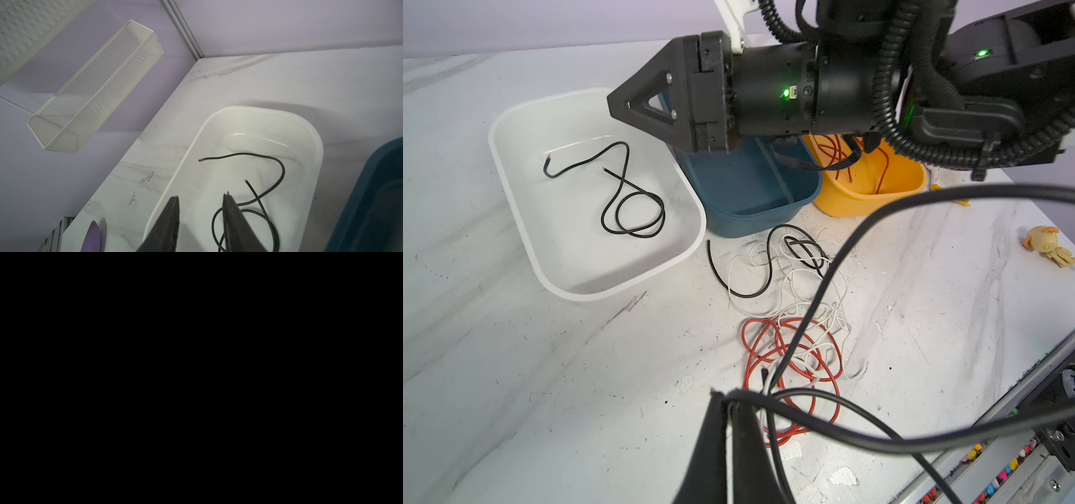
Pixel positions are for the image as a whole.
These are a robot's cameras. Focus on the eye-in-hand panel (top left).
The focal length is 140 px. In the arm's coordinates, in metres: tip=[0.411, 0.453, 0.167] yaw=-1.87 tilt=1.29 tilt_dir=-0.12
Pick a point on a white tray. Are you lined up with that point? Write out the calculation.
White tray: pixel (305, 128)
Going straight down, the gripper lands at: (255, 233)
Offset right in the picture ≈ 0.096 m
Offset up in the picture ≈ 0.072 m
Picture right, in the arm's axes = (cos(yaw), sin(yaw)) = (cos(-1.87), sin(-1.87)) = (-0.295, -0.956)
Picture up, in the arm's axes = (-sin(yaw), cos(yaw)) = (0.956, -0.295)
Move = offset right × picture right + offset up × picture up = 0.096 × (-0.295, -0.956) + 0.072 × (0.956, -0.295) = (0.041, -0.113) m
Target = tip + move = (0.411, 0.453) + (0.041, -0.113) = (0.452, 0.340) m
Length of the move = √(0.041² + (-0.113)²) = 0.120 m
Lined up (within 0.02 m)? 0.120 ≥ 0.02, so no
